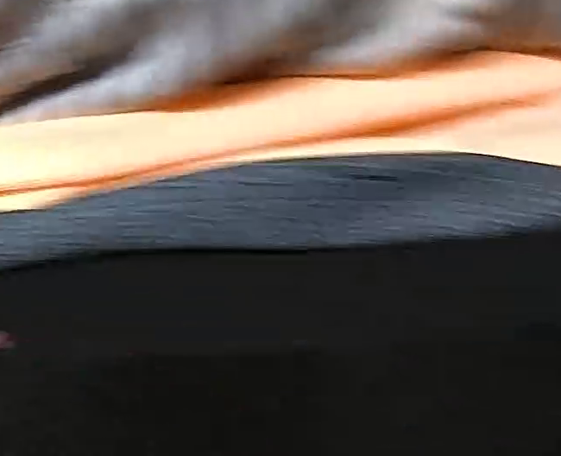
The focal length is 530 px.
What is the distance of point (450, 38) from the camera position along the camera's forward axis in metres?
0.206

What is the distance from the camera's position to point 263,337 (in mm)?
173

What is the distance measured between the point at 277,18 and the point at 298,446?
0.494 feet

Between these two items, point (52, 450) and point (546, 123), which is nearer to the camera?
point (52, 450)

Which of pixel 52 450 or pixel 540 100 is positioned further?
pixel 540 100

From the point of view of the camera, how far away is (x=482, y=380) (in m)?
0.166

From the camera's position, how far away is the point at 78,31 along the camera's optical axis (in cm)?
18.7

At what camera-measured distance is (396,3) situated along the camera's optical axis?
18.6 centimetres

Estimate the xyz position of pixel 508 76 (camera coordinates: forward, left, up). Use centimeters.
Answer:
(21.6, -10.3, 7.0)

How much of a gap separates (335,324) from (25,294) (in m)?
0.113

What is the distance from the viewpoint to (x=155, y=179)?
0.212 m

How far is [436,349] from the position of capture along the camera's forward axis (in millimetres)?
172

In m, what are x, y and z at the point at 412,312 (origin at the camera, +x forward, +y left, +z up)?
(0.178, -0.046, -0.028)

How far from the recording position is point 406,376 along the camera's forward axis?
167mm

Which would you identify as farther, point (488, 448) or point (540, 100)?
point (540, 100)

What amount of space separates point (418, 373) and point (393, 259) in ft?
0.136

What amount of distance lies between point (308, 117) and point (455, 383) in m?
0.114

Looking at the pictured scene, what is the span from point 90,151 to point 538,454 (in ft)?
0.670

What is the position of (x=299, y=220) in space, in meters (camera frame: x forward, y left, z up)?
(0.190, -0.007, 0.003)

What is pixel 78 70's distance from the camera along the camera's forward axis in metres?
0.203

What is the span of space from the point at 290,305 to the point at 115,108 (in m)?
0.110
